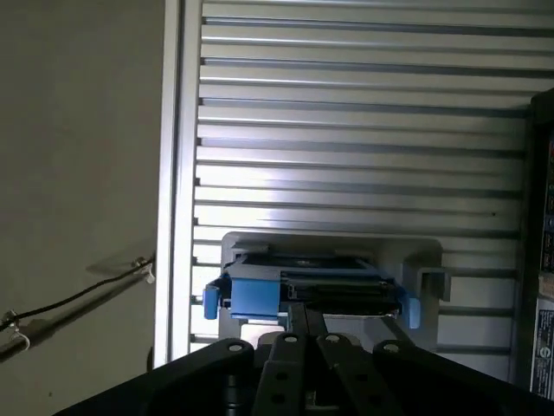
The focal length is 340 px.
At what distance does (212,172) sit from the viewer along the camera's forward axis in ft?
1.142

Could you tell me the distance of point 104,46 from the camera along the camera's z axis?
1.161 meters

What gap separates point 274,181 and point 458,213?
0.188 meters

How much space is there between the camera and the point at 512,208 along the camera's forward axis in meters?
0.344

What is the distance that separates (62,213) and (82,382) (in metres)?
0.584

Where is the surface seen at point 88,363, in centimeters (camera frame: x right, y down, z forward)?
(-64.4, 51.6, 116.3)

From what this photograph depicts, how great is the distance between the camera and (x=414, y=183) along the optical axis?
0.344 m

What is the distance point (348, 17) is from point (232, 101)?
0.472ft

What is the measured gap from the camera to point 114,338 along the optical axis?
3.796ft

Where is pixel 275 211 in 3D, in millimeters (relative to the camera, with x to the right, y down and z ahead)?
(-1, -1, 346)

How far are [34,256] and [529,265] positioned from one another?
1.375 m

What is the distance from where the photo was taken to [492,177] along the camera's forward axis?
34.4cm

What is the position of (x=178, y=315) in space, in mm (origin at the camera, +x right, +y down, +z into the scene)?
(-99, 104, 348)

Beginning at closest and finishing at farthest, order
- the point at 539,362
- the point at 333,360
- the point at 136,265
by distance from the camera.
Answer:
the point at 333,360 < the point at 539,362 < the point at 136,265

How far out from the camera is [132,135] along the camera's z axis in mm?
1155

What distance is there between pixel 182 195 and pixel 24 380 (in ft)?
4.204

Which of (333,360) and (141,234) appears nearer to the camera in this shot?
(333,360)

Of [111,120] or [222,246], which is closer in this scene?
[222,246]

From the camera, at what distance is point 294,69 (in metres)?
0.344

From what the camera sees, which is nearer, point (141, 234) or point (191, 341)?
point (191, 341)

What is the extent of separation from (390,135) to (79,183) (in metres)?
1.139

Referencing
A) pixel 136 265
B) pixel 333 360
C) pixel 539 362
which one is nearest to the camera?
pixel 333 360

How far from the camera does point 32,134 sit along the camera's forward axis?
1.172 meters
